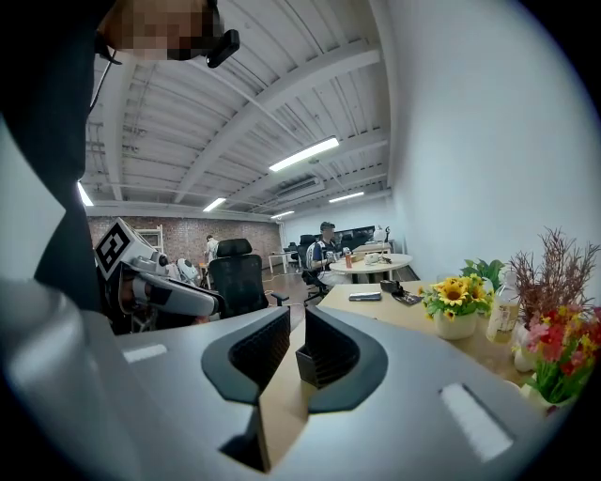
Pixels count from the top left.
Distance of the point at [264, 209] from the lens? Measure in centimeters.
The point at [264, 209] lies at roughly 545.7 cm from the camera.
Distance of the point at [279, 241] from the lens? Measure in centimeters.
The point at [279, 241] lies at roughly 547.6 cm from the camera.
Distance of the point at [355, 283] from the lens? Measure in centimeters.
The point at [355, 283] lies at roughly 180.7 cm from the camera.
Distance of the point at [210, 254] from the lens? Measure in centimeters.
The point at [210, 254] lies at roughly 350.0 cm from the camera.
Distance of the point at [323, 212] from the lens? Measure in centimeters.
The point at [323, 212] lies at roughly 540.9 cm from the camera.
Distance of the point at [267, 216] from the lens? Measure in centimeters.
The point at [267, 216] lies at roughly 550.5 cm from the camera.
